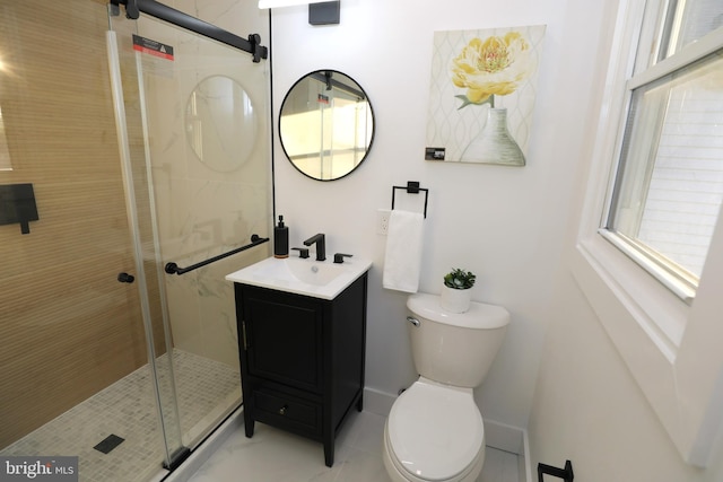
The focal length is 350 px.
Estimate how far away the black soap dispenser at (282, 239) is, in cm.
187.0
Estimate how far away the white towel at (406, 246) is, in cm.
166.5
